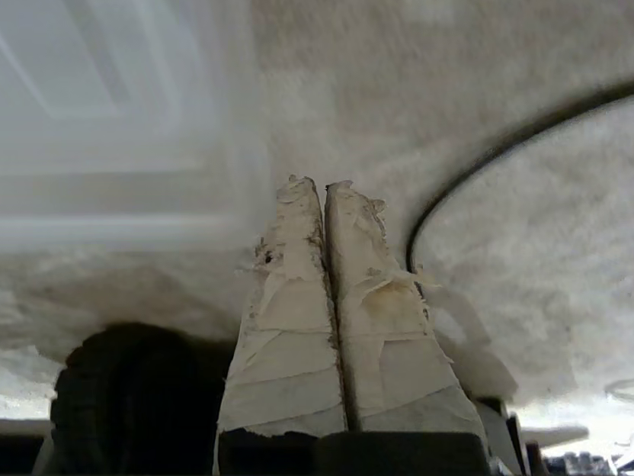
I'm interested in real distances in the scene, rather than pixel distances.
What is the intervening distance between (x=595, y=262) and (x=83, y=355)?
0.386 m

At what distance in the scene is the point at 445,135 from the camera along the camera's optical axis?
0.661 feet

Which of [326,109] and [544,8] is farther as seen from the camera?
[326,109]

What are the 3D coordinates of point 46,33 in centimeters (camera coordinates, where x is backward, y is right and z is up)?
(-15.6, -9.1, 6.9)

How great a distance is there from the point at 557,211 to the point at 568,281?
106 mm

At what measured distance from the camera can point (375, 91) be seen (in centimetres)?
18.1

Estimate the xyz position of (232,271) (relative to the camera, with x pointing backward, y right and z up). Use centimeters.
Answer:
(-31.1, -5.5, -2.1)

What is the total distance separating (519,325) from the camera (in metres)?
0.434

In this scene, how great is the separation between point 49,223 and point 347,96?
0.184m

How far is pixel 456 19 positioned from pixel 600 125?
3.61 inches

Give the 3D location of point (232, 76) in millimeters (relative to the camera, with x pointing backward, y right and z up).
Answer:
(-174, -31, 58)

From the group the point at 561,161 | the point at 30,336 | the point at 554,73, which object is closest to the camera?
the point at 554,73

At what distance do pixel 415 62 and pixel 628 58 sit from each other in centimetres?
7.0

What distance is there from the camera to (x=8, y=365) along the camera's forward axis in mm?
514

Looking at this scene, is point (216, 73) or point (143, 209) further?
point (143, 209)

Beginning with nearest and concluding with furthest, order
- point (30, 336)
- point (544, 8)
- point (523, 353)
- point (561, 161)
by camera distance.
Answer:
point (544, 8) < point (561, 161) < point (30, 336) < point (523, 353)

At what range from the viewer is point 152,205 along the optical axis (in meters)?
0.246

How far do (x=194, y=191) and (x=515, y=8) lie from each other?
15.4 cm

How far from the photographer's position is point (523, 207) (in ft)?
0.856

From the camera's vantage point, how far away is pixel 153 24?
154mm

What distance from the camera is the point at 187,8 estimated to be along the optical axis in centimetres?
15.0

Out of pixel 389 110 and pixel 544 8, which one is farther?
pixel 389 110

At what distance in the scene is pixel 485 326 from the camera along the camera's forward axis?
43.5 centimetres
